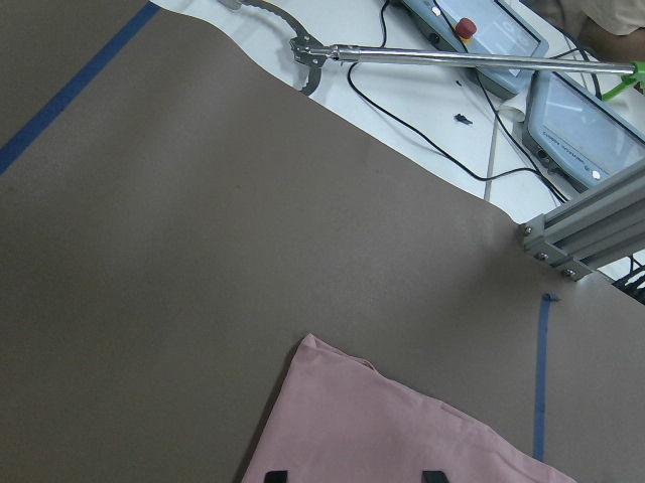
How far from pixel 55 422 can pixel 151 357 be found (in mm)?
52

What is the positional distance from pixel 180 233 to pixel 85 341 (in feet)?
0.27

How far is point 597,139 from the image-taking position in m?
0.76

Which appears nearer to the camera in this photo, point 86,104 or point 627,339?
point 86,104

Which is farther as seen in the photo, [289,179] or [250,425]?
[289,179]

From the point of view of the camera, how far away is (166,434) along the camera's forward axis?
0.24 metres

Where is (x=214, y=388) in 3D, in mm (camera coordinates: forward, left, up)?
(260, 60, -80)

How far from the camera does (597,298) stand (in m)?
0.45

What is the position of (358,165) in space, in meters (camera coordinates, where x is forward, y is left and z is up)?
(0.383, -0.029, 0.064)

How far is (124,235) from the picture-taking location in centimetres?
27.4

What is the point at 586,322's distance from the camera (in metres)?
0.43

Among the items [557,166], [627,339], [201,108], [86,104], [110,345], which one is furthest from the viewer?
[557,166]

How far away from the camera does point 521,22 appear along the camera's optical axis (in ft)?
2.64

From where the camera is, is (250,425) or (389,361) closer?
(250,425)

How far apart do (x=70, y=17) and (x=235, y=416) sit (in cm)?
28.9

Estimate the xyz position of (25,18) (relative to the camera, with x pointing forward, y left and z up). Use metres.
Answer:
(0.306, 0.196, 0.149)

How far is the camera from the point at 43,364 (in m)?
0.23

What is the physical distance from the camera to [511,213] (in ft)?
2.03

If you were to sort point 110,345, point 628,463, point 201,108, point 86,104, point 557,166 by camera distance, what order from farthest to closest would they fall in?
point 557,166
point 628,463
point 201,108
point 86,104
point 110,345

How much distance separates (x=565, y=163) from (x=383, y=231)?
0.45 m

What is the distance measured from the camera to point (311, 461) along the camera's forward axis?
0.27m

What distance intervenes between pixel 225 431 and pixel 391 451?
0.11 m

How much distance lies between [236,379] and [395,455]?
4.36 inches
